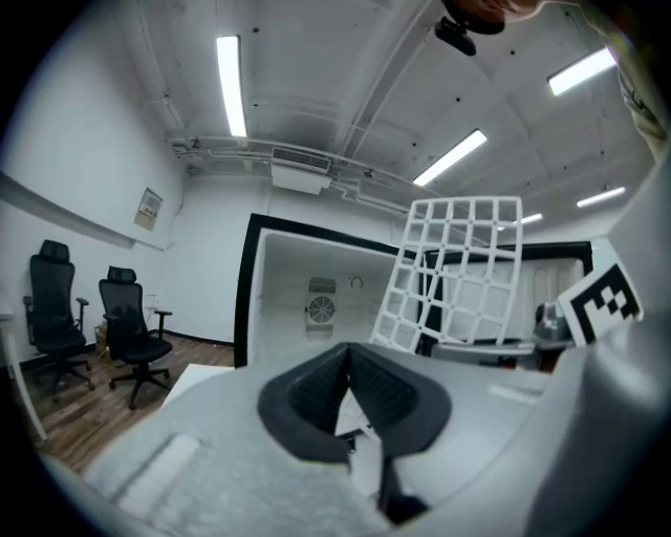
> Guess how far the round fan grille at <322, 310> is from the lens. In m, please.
The depth is 0.479 meters.
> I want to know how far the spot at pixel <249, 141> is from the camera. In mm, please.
It's about 1647 millimeters away.
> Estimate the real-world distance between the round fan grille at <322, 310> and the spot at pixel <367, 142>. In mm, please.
I get 2814 millimeters.
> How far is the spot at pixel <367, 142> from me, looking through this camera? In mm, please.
Somewhere near 2172 millimeters.
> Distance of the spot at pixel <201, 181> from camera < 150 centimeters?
no
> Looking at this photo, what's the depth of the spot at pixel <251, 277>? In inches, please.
The spot at pixel <251, 277> sits about 9.1 inches away.
